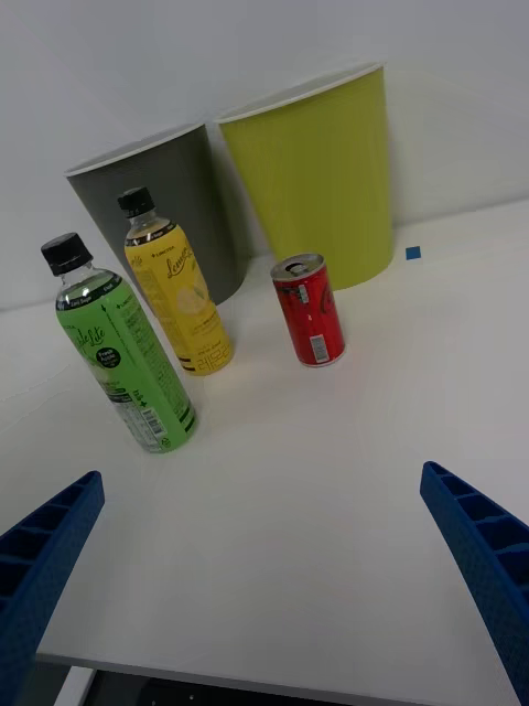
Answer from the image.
**Question:** Can you estimate how wide the can actually is, in inches? Digits only.
**Answer:** 2.0

**Question:** Sanity check: how long is the can really, in inches? Digits only.
**Answer:** 4.5

**Question:** Between the table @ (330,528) and the can @ (310,310), what's the distance, in inches? Digits only.
**Answer:** 7.7

**Question:** Is it the table or the can that's closer to the camera?
**Answer:** table

